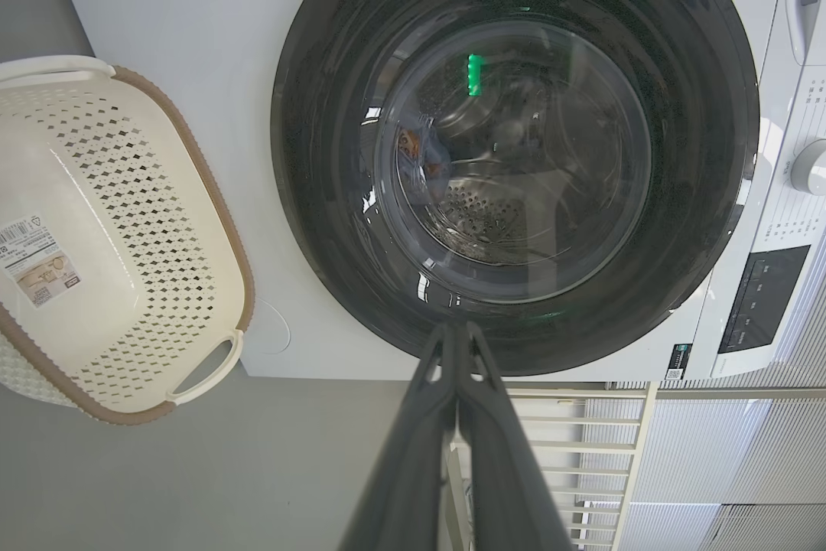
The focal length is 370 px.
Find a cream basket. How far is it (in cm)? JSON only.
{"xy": [115, 284], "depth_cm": 41.8}
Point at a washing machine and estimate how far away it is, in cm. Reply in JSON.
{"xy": [540, 169], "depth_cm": 42.6}
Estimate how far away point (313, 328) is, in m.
0.528
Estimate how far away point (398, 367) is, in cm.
54.5
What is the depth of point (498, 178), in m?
0.438
